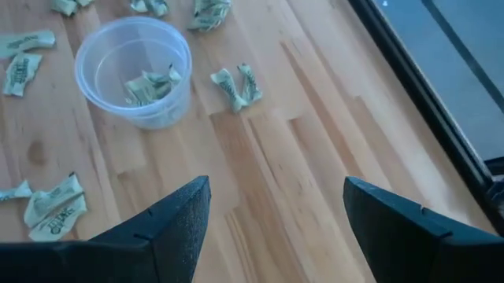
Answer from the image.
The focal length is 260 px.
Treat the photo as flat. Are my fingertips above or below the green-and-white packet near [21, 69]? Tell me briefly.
In the photo, the fingertips are below the green-and-white packet near [21, 69].
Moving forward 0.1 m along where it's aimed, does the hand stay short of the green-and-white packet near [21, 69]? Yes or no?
yes
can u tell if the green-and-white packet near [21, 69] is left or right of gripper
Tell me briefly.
To grasp the green-and-white packet near [21, 69], the jaws have to slide left.
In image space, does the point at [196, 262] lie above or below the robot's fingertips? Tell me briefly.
In the picture, the point at [196, 262] is below the robot's fingertips.
